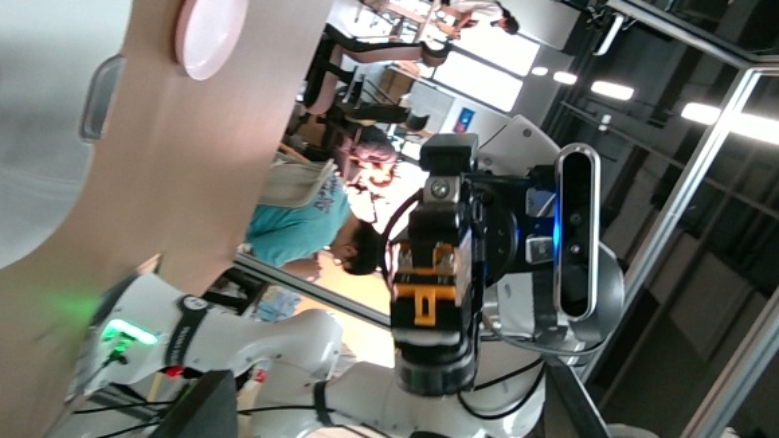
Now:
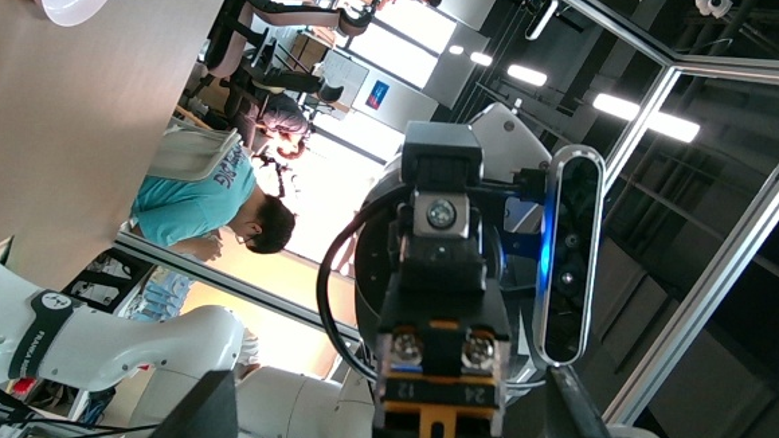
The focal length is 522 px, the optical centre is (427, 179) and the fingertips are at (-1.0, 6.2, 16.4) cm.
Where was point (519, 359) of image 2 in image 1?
[559, 329]
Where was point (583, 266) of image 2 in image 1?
[586, 238]
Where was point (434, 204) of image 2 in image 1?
[436, 183]
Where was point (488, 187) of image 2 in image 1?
[504, 179]
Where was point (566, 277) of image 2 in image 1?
[574, 248]
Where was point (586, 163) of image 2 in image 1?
[580, 157]
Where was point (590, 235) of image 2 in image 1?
[588, 214]
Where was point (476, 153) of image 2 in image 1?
[466, 150]
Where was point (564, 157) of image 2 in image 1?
[565, 153]
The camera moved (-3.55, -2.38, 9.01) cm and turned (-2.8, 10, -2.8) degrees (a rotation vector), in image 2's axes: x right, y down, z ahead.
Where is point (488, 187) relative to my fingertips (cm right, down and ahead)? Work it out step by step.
Same point in image 1: (504, 179)
Lens distortion: small
Without the rotation = (504, 179) rotated by (2.8, -10, 2.8) degrees = (413, 155)
Parallax in x = 413 − 488 = -75 px
Pixels from centre = 413 − 427 = -14 px
Depth = (focal length × move right − pixels from centre × move ahead) / parallax = (522 × (-3.55) − (-14) × 9.01) / (-75) = (-1853.1 − (-126.14)) / (-75) = -1726.96 / (-75) = 23.0 cm
Right of the camera = (x − centre x) × depth / focal length = (488 − 427) × 23.0 / 522 = 2.7 cm
Down from the camera = (y − centre y) × depth / focal length = (187 − 179) × 23.0 / 522 = 0.4 cm
Offset = (right, down, depth) − fingertips = (2.7, 0.4, 23.0) − (-1.0, 6.2, 16.4) = (3.7, -5.8, 6.6) cm
Would the fingertips close on that exact spot? no
